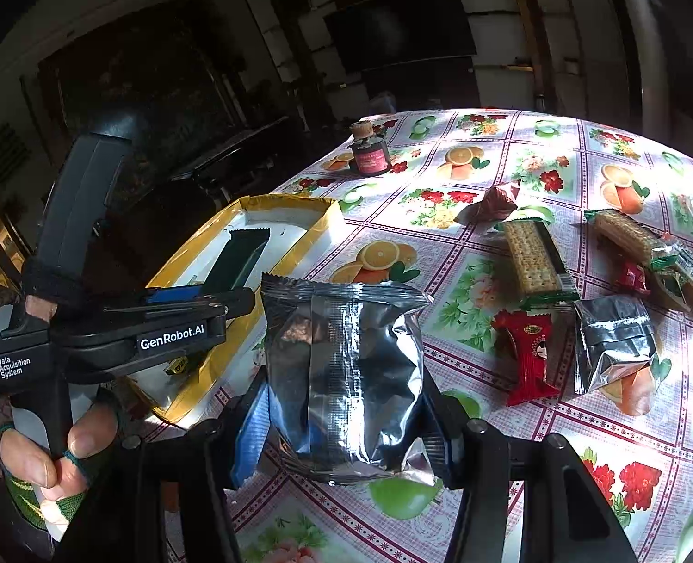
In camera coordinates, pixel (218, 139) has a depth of 2.771 meters.
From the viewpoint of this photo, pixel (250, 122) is 2.999 meters away.
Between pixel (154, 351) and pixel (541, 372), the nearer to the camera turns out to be pixel (154, 351).
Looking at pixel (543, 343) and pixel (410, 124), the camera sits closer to pixel (543, 343).
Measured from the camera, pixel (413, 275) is 0.252 meters away.
